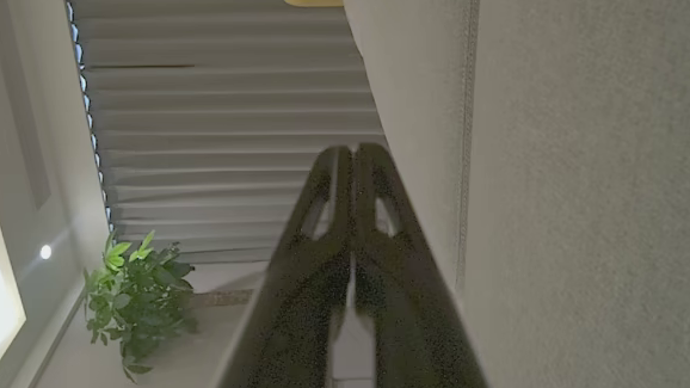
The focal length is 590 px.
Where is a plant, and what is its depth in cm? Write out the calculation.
Position in the image: (137, 291)
Endpoints: (92, 337), (180, 262)
Size in the image = √((180 − 92)² + (337 − 262)²) = 116 px
Physical size ≈ 66.6 cm
Distance from the camera = focal length × physical size / size in the image = 590 × 66.6 / 116 = 338.7 cm
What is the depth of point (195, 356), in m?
3.510
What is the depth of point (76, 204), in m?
4.176
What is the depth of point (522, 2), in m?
0.303
